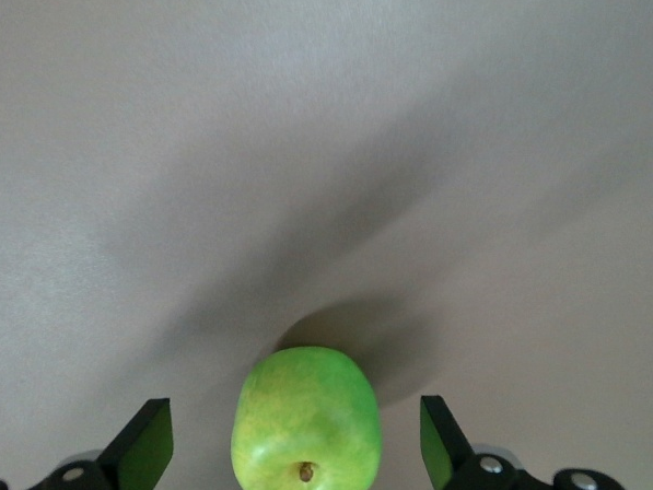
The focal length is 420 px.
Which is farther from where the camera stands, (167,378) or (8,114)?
(167,378)

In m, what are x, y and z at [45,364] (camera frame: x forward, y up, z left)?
(0.247, -0.071, 0.167)

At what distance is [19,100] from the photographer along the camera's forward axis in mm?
197

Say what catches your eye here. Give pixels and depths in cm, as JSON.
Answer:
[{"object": "apple", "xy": [306, 429], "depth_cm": 19.5}]

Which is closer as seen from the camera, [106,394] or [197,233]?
[197,233]

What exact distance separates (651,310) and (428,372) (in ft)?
0.434

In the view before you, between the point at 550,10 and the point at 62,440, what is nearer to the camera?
the point at 550,10

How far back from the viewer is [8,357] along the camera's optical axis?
24.5cm

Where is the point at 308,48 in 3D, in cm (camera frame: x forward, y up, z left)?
(19.2, 8.9, 0.8)

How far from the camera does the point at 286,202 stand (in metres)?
0.217

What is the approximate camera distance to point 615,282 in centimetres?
23.6

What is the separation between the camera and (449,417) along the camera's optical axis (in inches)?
5.11

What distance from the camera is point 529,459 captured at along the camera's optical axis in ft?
0.916

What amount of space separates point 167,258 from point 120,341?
6.2 centimetres

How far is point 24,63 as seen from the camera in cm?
19.2

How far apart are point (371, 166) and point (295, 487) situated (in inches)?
6.37

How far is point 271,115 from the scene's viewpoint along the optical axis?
0.202 m

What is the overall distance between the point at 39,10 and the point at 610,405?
376 mm
